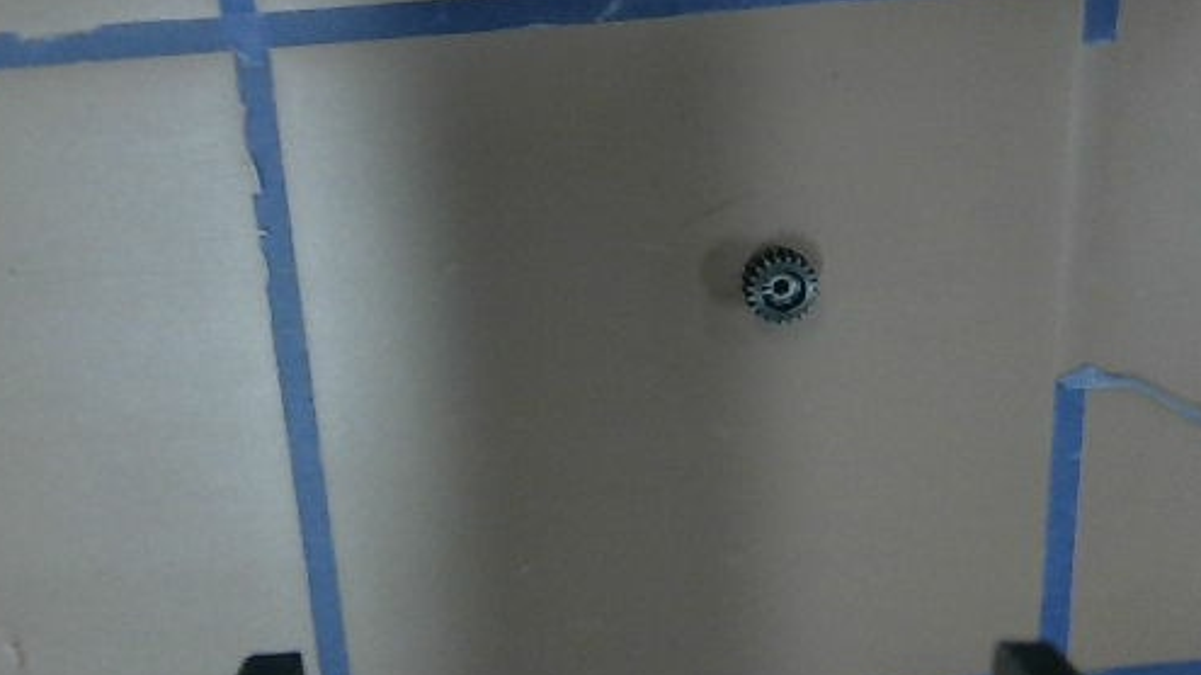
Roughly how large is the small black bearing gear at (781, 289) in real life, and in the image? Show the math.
Physical span ≈ 2.3 cm
Edge pixels: (781, 246), (781, 321)
Span in the image = 321 - 246 = 75 px
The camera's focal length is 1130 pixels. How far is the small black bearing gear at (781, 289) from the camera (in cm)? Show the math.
Depth = focal length * physical span / span in the image = 1130 * 2.3 / 75 = 34.7 cm
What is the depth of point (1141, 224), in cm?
34.0
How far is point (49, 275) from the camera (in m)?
0.335
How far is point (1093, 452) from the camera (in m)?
0.362
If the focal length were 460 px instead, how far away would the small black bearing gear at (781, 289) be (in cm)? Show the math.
Depth = focal length * physical span / span in the image = 460 * 2.3 / 75 = 14.1 cm
